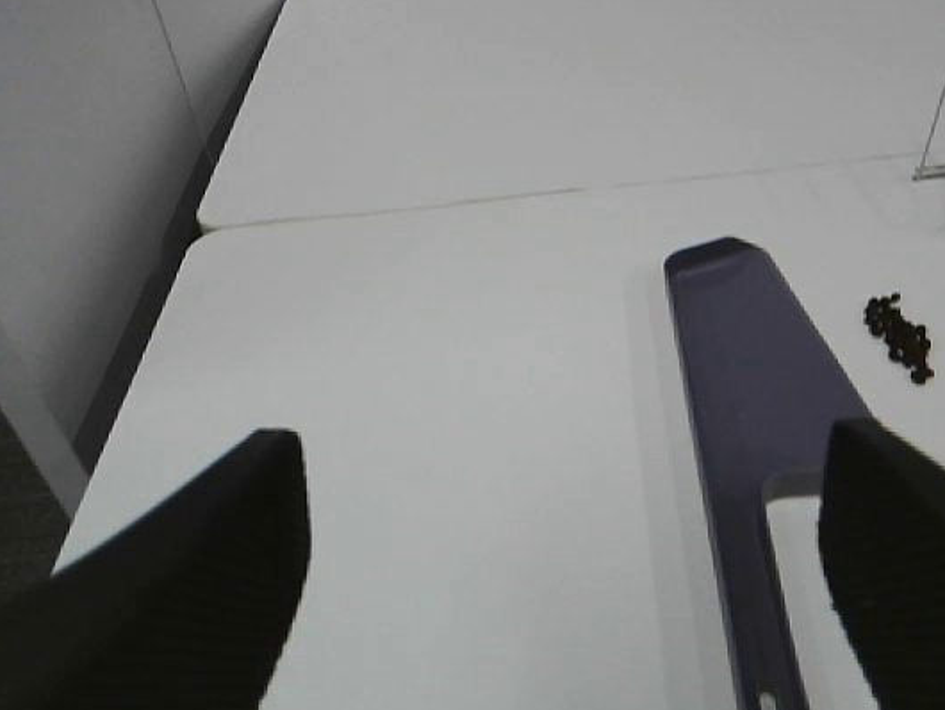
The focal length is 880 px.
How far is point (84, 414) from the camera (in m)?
0.575
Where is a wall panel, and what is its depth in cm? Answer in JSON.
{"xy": [100, 134], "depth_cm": 62.8}
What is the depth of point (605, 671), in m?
0.401
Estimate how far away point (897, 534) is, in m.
0.098
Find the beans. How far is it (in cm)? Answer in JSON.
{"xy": [901, 338], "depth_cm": 53.8}
